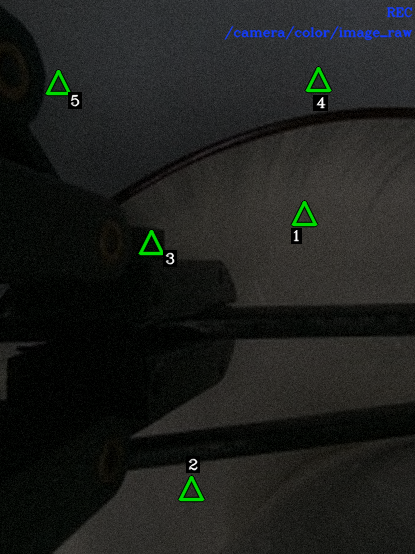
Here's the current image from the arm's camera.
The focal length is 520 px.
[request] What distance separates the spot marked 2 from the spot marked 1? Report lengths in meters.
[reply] About 0.076 metres, straight-line.
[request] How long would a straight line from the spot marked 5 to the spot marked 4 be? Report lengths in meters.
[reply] Close to 0.058 metres.
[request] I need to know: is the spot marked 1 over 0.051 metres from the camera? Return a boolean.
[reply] True
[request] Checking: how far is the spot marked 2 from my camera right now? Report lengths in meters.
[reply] The depth is 0.136 metres.
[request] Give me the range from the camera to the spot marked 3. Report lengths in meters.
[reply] Maybe 0.085 metres.
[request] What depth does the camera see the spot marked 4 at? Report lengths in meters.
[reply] Maybe 0.118 metres.
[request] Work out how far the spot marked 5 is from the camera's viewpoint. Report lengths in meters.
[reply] 0.108 metres or so.
